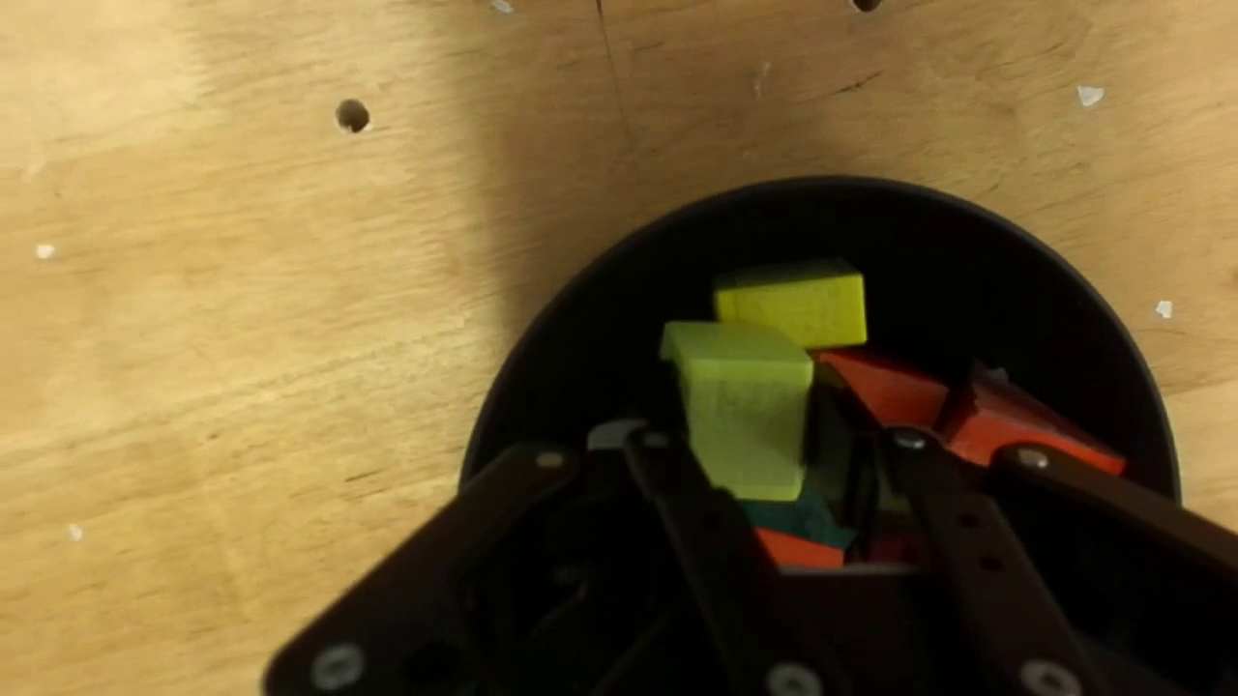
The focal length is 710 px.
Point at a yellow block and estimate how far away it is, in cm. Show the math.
Pixel: (801, 301)
Edges: (716, 312), (864, 302)
Span in the image = √((864 − 716)² + (312 − 302)²) = 148 px
True span ≈ 3.7 cm
Distance = focal length × true span / span in the image = 710 × 3.7 / 148 = 17.8 cm
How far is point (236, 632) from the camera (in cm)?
23.4
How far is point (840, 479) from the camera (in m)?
0.15
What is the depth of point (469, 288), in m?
0.22
